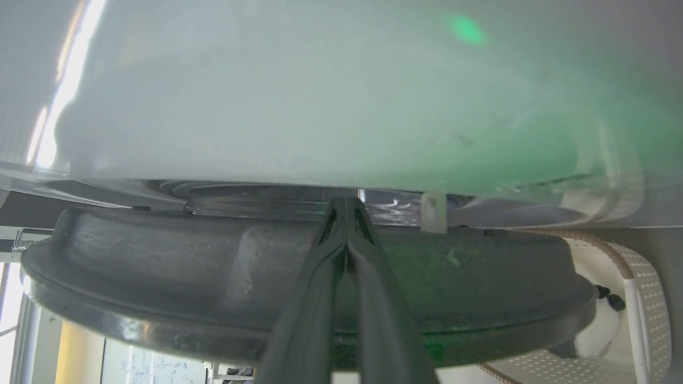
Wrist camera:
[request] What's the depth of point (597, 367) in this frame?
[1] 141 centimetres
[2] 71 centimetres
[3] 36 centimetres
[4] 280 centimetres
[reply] [3] 36 centimetres
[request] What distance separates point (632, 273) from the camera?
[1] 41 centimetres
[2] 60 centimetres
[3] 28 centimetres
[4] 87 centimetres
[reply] [3] 28 centimetres
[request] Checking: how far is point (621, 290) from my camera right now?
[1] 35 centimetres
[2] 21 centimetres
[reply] [1] 35 centimetres
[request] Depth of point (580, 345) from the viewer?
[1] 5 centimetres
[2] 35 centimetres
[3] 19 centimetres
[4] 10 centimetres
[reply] [2] 35 centimetres
